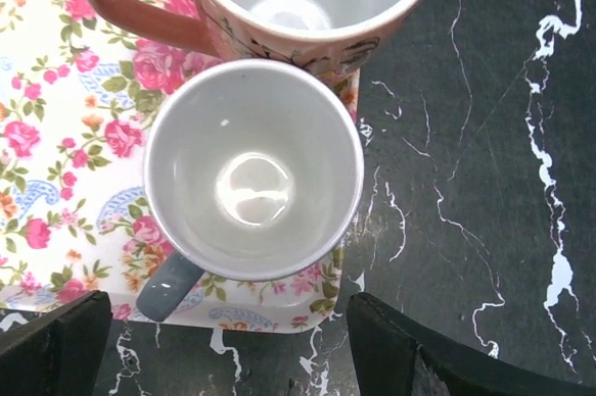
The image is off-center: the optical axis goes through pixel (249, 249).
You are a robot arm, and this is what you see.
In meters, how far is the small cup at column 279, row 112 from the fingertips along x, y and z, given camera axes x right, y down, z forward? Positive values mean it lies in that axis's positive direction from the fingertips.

(0.018, -0.063, -0.001)

